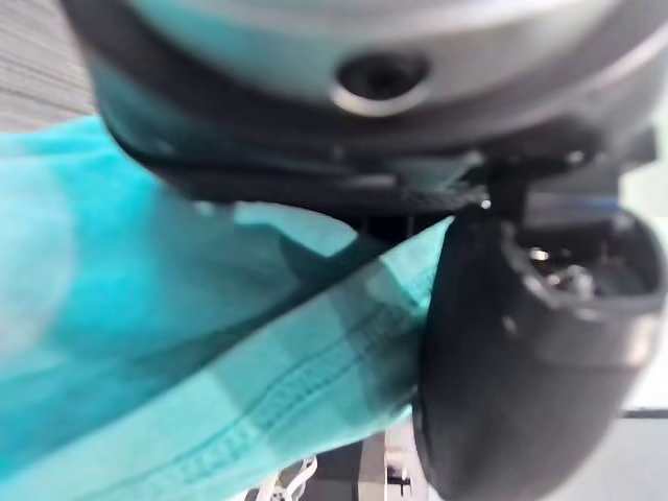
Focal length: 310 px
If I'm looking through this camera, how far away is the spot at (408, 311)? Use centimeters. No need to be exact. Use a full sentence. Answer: The distance between the lens and the spot at (408, 311) is 8 cm.
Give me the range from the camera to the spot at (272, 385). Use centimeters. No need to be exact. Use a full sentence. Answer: The camera sees the spot at (272, 385) at a depth of 8 cm.
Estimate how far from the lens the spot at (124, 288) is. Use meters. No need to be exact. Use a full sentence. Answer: The estimated depth of the spot at (124, 288) from the camera is 0.10 m.
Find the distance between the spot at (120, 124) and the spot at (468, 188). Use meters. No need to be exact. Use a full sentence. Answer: The straight-line distance between the spot at (120, 124) and the spot at (468, 188) is 0.06 m.
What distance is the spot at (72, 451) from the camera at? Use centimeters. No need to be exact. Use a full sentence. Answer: The spot at (72, 451) appears at a camera distance of 7 cm.
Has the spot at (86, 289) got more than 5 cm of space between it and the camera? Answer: Yep
